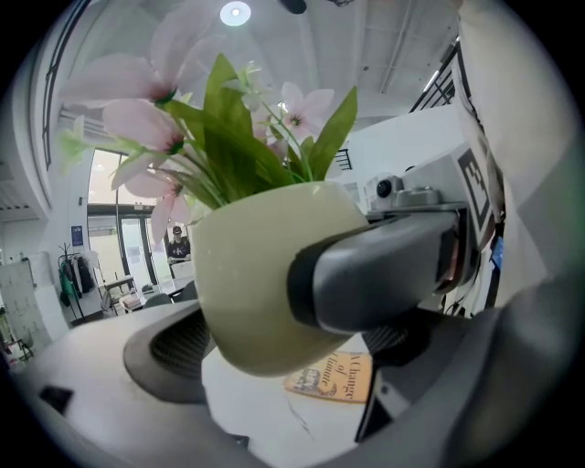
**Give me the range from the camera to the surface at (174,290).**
1.27 m

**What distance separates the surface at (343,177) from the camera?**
4.50 m

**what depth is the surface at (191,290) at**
1.43 m

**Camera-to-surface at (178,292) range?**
1.31 m

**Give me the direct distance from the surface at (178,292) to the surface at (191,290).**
0.16 m

